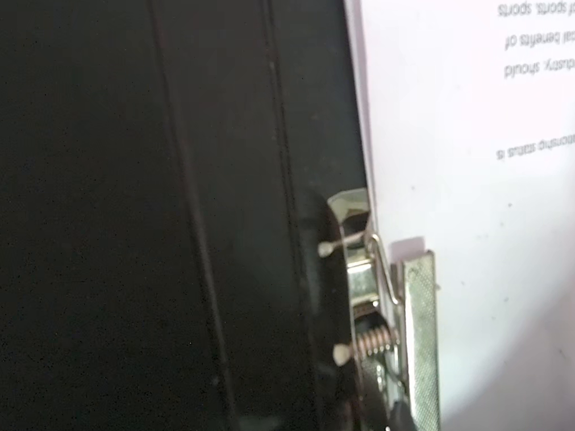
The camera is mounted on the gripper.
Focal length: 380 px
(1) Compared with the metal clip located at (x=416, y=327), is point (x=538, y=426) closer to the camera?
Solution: No.
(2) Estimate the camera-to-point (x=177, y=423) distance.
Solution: 8 centimeters.
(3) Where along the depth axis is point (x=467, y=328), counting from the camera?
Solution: 9 centimeters.
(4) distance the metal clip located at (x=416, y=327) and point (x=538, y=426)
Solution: 7 centimeters.
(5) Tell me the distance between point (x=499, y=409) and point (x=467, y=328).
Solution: 3 centimeters.
